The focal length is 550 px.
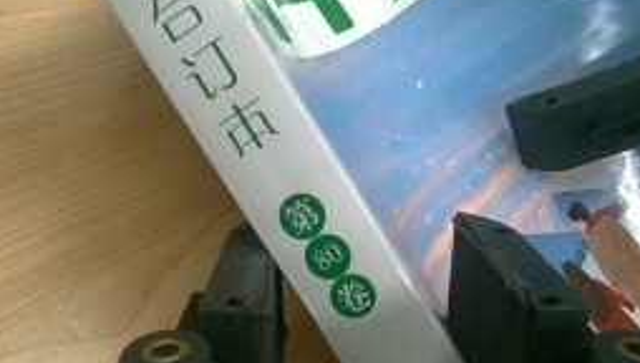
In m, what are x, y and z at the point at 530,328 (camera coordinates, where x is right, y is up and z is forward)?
(0.027, -0.019, 0.070)

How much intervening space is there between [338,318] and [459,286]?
2.2 cm

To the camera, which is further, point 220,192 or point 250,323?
point 220,192

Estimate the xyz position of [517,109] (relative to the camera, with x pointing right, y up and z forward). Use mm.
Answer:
(49, 17, 137)

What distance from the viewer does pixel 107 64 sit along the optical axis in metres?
0.16

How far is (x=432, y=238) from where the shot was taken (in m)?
0.14

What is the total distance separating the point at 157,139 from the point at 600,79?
115 mm

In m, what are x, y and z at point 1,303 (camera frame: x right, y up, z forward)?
(-0.070, -0.027, 0.117)

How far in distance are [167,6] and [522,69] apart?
0.12 metres

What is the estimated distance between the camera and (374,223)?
85mm

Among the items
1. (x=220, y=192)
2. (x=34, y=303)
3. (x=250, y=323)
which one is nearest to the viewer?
(x=250, y=323)

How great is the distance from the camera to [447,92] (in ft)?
0.54

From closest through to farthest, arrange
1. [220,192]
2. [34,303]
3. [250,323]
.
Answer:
[250,323] → [34,303] → [220,192]

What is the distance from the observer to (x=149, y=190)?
0.480ft

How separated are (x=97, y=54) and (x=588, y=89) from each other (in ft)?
0.44

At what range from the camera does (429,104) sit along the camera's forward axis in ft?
0.54

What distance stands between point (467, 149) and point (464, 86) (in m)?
0.02

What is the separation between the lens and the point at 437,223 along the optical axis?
0.483 feet

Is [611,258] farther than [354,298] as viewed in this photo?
Yes

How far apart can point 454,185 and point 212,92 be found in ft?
0.31

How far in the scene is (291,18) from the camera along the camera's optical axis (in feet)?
0.46

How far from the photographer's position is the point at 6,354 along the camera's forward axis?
0.11 meters

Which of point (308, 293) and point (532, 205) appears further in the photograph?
point (532, 205)
